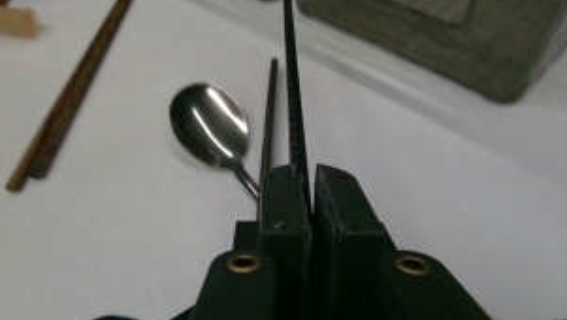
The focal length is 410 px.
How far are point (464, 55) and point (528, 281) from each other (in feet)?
0.370

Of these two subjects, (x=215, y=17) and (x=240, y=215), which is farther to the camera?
(x=215, y=17)

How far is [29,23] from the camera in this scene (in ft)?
0.955

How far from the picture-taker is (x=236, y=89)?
0.234 metres

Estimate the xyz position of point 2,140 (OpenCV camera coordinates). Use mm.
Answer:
(-164, -12, 230)

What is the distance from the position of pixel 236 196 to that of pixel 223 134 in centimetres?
3.5

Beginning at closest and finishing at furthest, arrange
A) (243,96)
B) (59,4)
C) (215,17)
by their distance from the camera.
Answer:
(243,96), (215,17), (59,4)

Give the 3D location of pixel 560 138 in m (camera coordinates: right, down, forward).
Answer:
(0.126, -0.010, 0.192)

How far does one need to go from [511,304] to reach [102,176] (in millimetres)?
187

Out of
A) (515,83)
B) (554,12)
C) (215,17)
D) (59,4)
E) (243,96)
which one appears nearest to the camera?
(554,12)

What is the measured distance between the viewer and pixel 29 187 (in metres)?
0.205

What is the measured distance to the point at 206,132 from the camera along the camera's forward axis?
0.203 m

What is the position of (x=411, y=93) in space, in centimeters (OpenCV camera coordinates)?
(6.6, -3.5, 21.7)

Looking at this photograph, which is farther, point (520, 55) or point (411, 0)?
point (411, 0)

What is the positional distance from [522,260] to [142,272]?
149mm

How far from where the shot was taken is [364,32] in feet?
0.811

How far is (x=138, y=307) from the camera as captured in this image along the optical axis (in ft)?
0.518

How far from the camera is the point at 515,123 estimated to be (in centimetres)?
20.0

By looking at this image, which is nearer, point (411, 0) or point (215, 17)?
point (411, 0)

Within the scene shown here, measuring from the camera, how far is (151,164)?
205 mm

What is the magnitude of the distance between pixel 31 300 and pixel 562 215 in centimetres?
22.0

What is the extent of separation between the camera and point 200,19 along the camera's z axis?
286 millimetres

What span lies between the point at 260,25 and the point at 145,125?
10.5cm
